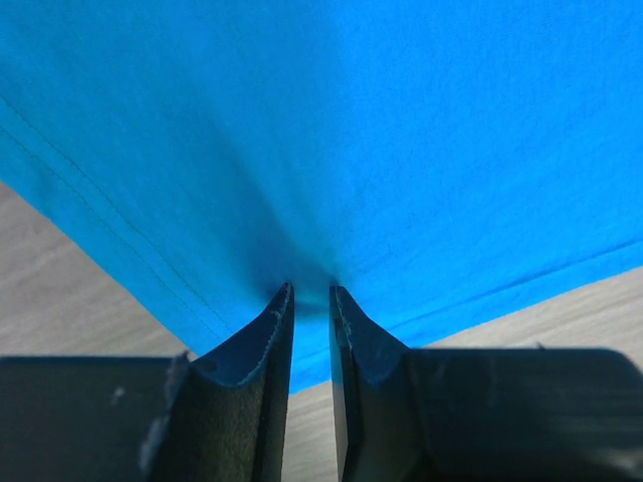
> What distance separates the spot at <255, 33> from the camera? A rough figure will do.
10 centimetres
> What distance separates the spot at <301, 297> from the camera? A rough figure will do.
16 centimetres
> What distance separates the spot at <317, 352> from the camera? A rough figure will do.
17 centimetres
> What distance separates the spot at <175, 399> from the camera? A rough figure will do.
3 centimetres
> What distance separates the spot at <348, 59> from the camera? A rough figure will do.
11 centimetres
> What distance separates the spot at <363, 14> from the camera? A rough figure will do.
10 centimetres
